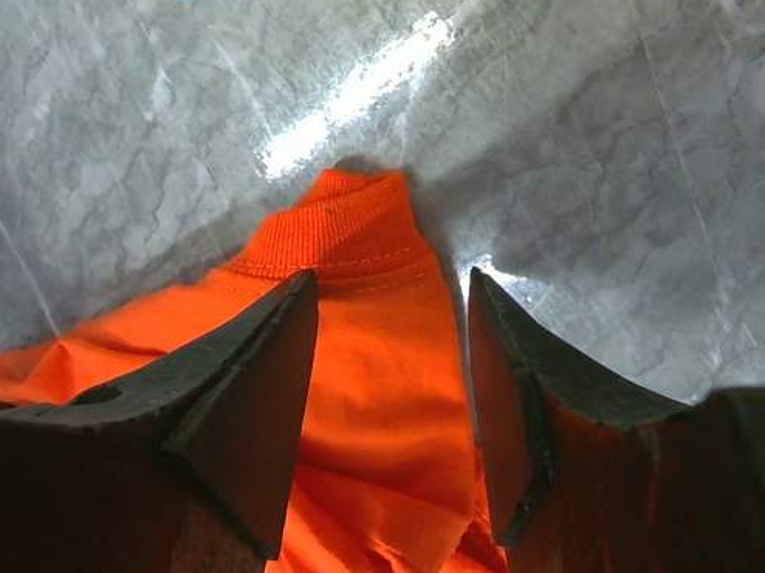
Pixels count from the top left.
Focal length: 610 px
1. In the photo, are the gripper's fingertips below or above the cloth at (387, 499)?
Above.
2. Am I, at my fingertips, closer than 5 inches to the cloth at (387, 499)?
Yep.
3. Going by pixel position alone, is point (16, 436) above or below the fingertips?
Below.
